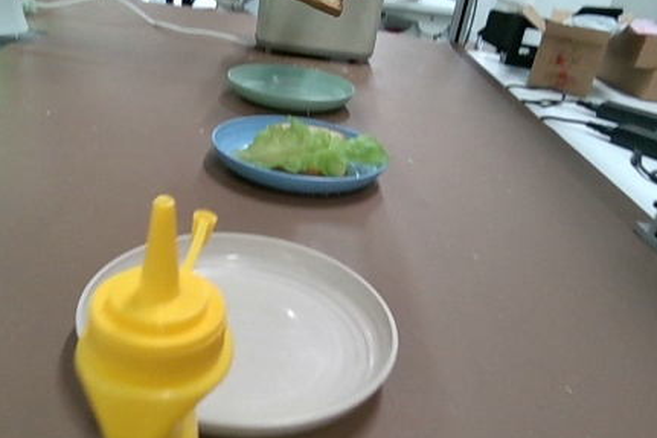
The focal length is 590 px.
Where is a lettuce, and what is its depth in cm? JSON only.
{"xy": [291, 147], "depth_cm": 61.5}
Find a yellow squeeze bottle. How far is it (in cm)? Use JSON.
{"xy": [156, 342], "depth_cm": 15.5}
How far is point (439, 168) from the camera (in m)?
0.733
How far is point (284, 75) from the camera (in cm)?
98.9
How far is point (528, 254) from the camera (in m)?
0.555
